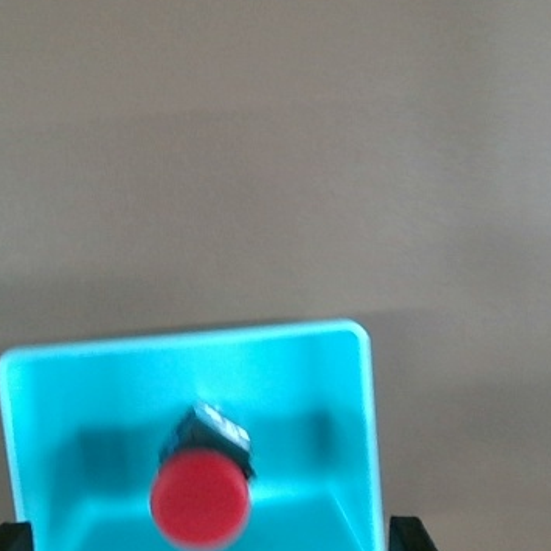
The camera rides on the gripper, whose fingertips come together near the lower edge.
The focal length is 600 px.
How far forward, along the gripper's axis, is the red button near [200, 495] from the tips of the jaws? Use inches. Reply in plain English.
The fingertips would draw even with the red button near [200, 495] after a forward move of 2.8 in.

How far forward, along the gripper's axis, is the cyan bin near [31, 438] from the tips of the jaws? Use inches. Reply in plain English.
The fingertips would draw even with the cyan bin near [31, 438] after a forward move of 3.6 in.

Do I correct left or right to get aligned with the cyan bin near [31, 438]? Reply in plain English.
To center on the cyan bin near [31, 438], the arm must translate left.

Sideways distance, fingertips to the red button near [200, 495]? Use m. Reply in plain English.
In the left-right direction, the red button near [200, 495] is displaced from the claw by 0.010 m to the left.

